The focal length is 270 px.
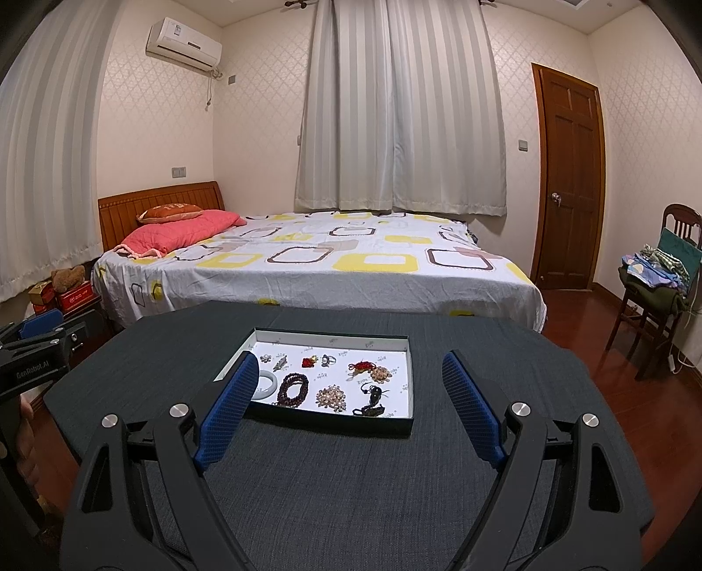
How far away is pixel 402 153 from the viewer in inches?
73.00

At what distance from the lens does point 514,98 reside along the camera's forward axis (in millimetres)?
1513

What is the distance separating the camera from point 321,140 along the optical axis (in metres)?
1.914

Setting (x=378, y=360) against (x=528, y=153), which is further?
(x=528, y=153)

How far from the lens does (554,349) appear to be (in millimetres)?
472

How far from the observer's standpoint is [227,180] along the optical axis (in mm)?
2226

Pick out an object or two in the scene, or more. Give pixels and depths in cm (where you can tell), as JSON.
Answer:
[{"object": "white floor", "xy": [395, 343], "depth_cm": 51.8}, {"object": "red knot ornament", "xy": [361, 366], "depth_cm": 47.1}, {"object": "cord", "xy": [374, 398]}, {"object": "bed", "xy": [316, 268], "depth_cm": 81.3}, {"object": "door", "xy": [568, 176], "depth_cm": 160.8}, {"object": "table", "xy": [351, 483], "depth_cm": 26.2}]

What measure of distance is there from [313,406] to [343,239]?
0.915m

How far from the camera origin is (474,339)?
0.560 m

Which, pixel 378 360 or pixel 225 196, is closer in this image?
pixel 378 360

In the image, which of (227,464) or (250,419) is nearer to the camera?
(227,464)

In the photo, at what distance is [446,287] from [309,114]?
1.847 meters

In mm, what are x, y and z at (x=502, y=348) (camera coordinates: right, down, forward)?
(331, 142, 515)

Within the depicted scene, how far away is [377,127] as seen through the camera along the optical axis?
5.860 feet

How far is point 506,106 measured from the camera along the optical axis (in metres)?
1.557

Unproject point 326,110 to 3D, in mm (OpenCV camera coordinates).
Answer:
(-196, -1359, 1819)

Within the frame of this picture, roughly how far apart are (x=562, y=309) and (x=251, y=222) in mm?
2554

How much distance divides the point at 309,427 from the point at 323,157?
6.624 ft
